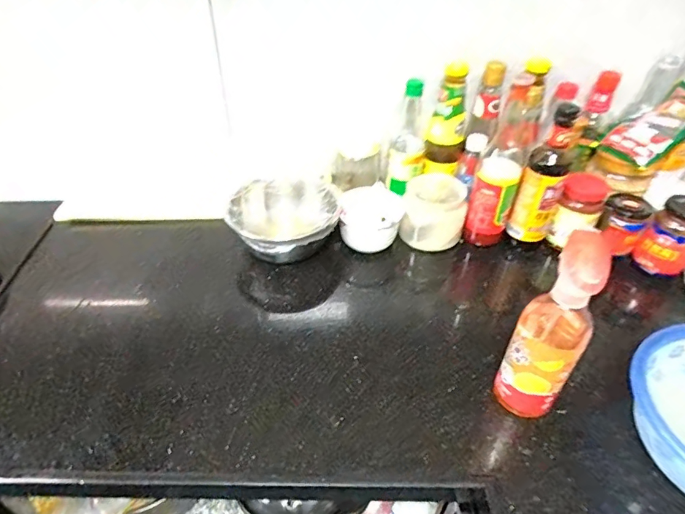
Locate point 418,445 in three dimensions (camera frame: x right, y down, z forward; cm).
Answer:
(8.8, 22.3, 53.9)

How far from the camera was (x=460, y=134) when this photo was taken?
2.619 ft

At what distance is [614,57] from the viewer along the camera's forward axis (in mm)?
794

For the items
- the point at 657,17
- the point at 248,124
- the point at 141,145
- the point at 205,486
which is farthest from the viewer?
the point at 141,145

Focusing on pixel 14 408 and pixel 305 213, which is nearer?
pixel 14 408

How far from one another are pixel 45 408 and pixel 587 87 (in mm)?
996

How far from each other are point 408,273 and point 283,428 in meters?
0.411

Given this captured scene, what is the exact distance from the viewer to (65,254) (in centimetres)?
79.2

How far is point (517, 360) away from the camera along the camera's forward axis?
525 mm

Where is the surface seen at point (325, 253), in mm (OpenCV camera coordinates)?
(-31, -6, 784)

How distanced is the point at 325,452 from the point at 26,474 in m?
0.349

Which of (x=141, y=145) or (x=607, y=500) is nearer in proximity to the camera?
(x=607, y=500)

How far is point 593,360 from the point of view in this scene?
838mm

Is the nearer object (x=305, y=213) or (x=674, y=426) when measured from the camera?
(x=674, y=426)

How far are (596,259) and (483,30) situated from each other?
0.537 meters

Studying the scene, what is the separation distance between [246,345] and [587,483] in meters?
0.446

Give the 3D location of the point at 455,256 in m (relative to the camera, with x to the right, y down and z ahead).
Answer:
(0.203, -0.001, 0.837)

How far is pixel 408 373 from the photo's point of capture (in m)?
0.611

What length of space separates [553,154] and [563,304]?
310mm

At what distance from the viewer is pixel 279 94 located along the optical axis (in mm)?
927

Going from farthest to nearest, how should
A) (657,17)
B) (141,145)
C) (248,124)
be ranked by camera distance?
(141,145), (248,124), (657,17)

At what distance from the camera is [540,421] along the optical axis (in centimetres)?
56.9

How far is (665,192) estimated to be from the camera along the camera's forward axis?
2.501ft
